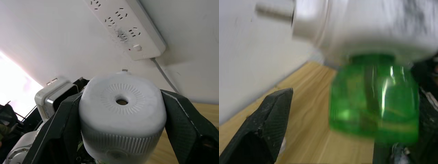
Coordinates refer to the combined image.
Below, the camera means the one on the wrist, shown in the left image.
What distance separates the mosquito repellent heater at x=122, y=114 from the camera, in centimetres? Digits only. 7.7
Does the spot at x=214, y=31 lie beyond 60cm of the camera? no
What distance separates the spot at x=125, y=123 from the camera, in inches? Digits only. 2.8
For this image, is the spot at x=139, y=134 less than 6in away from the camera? yes
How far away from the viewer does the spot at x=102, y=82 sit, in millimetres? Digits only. 101
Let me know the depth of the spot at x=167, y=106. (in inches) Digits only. 3.4
